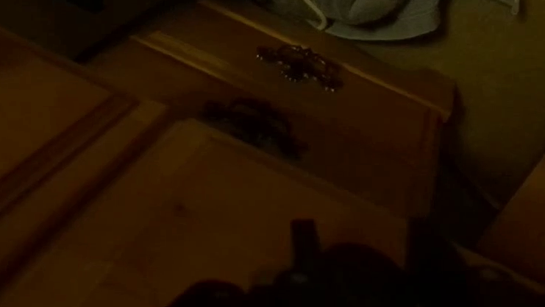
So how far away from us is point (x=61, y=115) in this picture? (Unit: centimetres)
Somewhere near 20.0 centimetres.
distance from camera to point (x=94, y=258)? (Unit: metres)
Looks like 0.167 metres.
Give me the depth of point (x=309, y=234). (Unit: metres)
0.152 metres from the camera.
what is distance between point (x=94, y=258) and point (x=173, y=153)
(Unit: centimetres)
approx 5.6 centimetres
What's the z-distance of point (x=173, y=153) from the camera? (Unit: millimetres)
About 209 millimetres from the camera.
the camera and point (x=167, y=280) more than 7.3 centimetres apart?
Yes
